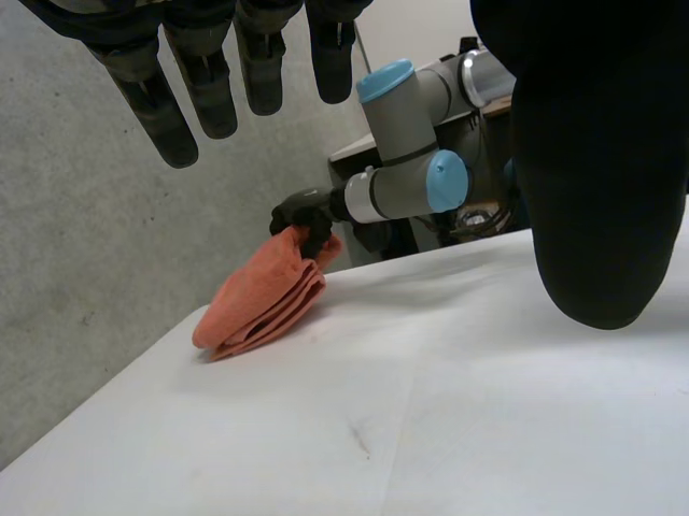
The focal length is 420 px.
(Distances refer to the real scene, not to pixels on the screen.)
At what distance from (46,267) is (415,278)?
56.6cm

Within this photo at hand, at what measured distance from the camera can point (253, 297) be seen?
0.578 m

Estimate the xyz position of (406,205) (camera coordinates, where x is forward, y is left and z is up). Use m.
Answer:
(0.468, -0.067, 0.062)

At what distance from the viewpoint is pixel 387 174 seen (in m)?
0.472

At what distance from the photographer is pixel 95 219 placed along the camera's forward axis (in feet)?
2.426

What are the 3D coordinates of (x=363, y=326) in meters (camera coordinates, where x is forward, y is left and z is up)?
(0.546, -0.023, -0.083)

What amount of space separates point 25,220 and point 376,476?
64.1cm

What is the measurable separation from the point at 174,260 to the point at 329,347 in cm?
50.9

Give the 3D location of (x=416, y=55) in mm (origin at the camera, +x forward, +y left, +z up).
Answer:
(2363, -396, 1162)

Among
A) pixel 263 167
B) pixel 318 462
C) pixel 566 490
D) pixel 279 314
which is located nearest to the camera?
pixel 566 490

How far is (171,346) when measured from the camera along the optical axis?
74.3 cm

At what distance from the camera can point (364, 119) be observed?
232.4 cm

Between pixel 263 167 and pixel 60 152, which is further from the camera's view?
pixel 263 167

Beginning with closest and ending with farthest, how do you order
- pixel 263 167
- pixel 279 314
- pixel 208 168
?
pixel 279 314 → pixel 208 168 → pixel 263 167

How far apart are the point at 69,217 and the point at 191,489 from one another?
53.5 cm

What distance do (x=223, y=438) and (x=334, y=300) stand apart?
0.281m

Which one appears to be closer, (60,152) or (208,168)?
(60,152)

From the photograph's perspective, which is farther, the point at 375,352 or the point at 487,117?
the point at 487,117

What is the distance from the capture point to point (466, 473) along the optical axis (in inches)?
11.37

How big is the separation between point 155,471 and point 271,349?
0.202 m

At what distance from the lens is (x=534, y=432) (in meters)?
0.299

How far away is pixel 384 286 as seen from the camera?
64.3cm

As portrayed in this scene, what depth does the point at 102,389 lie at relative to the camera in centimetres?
67.3
